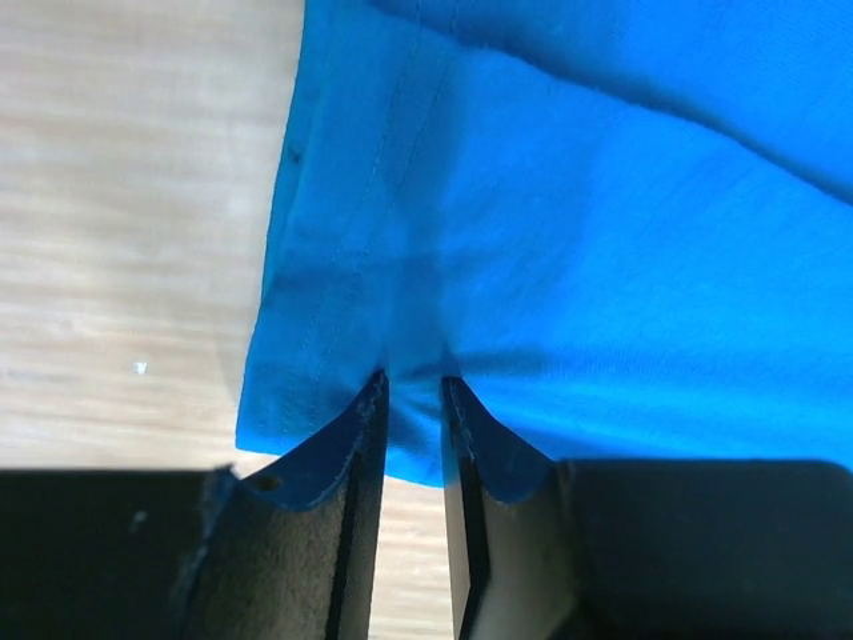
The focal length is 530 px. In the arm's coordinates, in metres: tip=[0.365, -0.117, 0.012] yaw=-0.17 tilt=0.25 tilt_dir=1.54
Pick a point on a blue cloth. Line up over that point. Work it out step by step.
Blue cloth: at (576, 206)
Spot straight below the gripper: (416, 387)
Gap right in the picture ≈ 0.036 m
Gap up in the picture ≈ 0.057 m
Picture right, in the arm's axes = (cos(yaw), sin(yaw)) = (cos(-0.17), sin(-0.17)) = (0.986, -0.169)
Picture up, in the arm's axes = (-sin(yaw), cos(yaw)) = (0.169, 0.986)
Move = gap right * picture right + gap up * picture up = 0.036 * (0.986, -0.169) + 0.057 * (0.169, 0.986) = (0.045, 0.050) m
New position = tip + move = (0.365, -0.117) + (0.045, 0.050) = (0.410, -0.067) m
Length of the move = sqrt(0.045^2 + 0.050^2) = 0.067 m
Lined up to begin with (within 0.02 m)? 0.067 >= 0.02, so no
